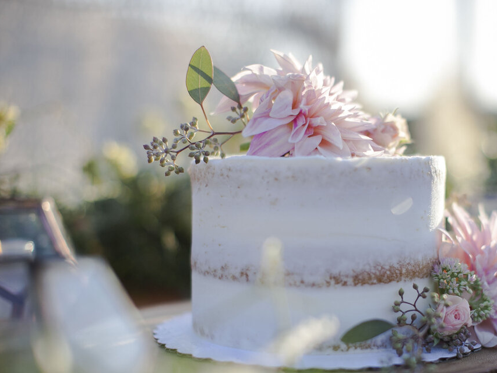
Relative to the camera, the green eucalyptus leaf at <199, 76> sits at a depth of 51.3 cm.
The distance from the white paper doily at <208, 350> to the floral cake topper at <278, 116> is 16.0 cm.
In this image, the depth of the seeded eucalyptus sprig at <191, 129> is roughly 50.3 cm.
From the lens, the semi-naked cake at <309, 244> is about 48.2 cm away.
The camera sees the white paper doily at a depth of 51.2 cm.
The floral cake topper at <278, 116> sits 49.1 cm from the camera.
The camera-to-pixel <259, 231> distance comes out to 49.0 cm.
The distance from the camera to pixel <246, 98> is 53.7 cm.
